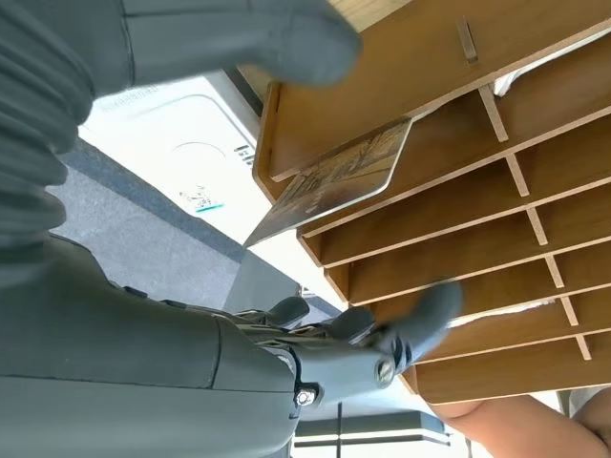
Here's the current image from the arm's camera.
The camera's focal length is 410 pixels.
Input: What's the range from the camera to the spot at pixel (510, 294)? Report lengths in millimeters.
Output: 191 millimeters
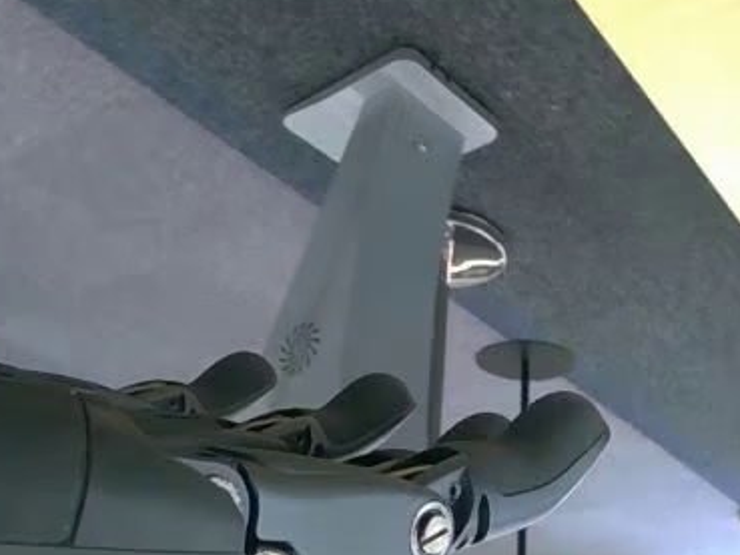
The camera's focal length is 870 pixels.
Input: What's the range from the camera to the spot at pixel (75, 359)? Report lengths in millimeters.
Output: 2670 millimeters
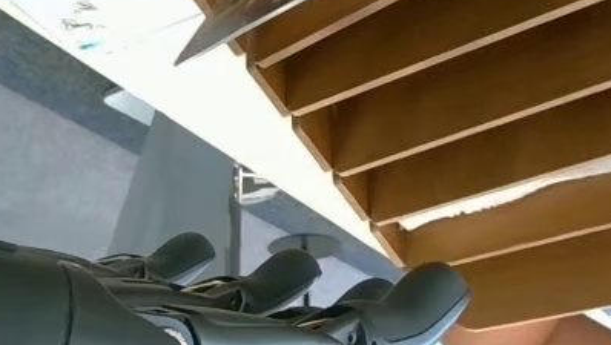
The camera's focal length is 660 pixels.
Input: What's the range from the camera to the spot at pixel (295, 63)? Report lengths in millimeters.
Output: 217 millimeters
